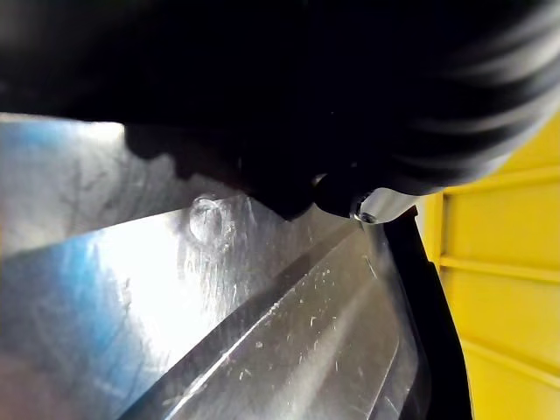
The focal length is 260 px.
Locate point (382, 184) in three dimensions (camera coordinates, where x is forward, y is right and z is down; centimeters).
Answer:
(6.9, 2.5, -0.9)

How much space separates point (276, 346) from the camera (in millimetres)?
86

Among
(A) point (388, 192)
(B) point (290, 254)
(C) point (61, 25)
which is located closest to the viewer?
(C) point (61, 25)

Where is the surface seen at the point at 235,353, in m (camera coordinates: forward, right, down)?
(0.075, -0.014, 0.038)

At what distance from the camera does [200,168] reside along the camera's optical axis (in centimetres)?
7.3

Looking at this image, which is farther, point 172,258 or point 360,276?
point 360,276

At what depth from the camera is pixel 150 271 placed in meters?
0.062

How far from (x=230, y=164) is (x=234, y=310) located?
0.142ft

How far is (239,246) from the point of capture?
8.1cm

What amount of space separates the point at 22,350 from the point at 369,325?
0.394 feet

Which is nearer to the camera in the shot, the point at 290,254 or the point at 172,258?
the point at 172,258

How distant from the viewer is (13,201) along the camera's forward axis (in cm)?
4.7

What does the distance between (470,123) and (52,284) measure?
0.271 feet

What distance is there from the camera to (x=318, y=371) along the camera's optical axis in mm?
97

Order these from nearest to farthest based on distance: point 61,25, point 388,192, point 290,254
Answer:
point 61,25
point 388,192
point 290,254

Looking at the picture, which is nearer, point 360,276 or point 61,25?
point 61,25

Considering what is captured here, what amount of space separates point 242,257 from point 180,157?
0.034 metres

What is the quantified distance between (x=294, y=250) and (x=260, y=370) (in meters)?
0.040

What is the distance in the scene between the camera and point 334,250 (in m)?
0.115

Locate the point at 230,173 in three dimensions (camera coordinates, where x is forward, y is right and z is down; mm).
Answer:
(80, -17, -14)

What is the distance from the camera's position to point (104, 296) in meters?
0.055

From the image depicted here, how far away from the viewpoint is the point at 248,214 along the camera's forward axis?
3.33 inches

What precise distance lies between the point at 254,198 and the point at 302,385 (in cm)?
6.6
